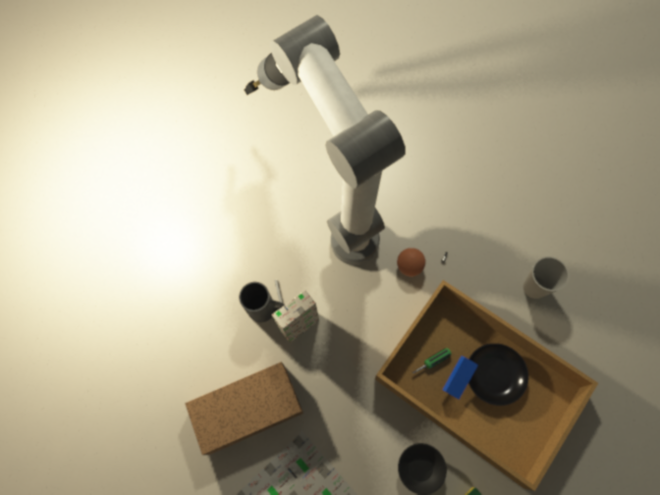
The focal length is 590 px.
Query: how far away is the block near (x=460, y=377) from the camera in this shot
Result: approximately 4.2 ft
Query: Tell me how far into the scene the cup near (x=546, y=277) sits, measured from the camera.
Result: approximately 4.5 ft
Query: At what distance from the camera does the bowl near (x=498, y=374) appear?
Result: approximately 4.3 ft
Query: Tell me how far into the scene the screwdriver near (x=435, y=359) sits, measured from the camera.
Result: approximately 4.3 ft
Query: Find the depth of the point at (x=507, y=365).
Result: approximately 4.3 ft
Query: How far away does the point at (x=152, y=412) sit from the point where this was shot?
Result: approximately 4.3 ft
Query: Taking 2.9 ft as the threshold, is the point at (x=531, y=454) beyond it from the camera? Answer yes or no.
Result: yes
